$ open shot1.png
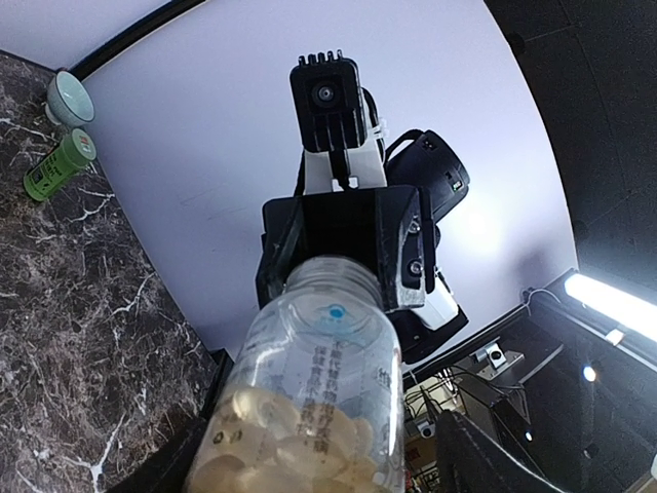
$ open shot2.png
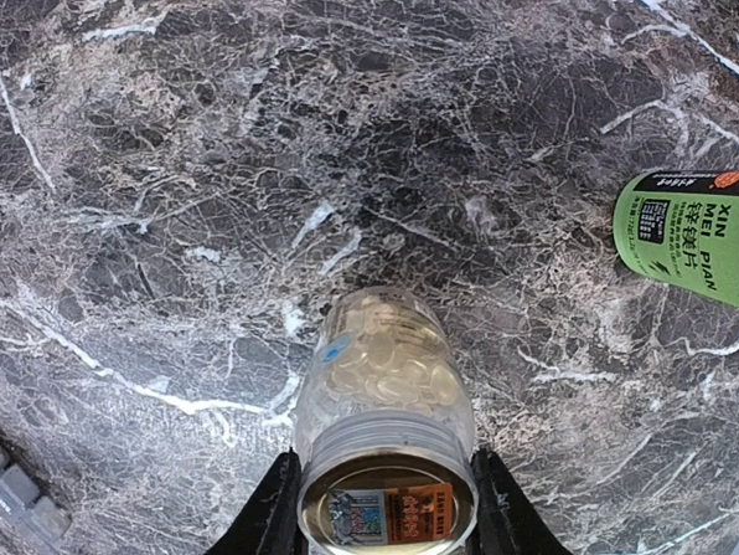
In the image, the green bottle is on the right.
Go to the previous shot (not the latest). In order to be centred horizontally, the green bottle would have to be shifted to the right.
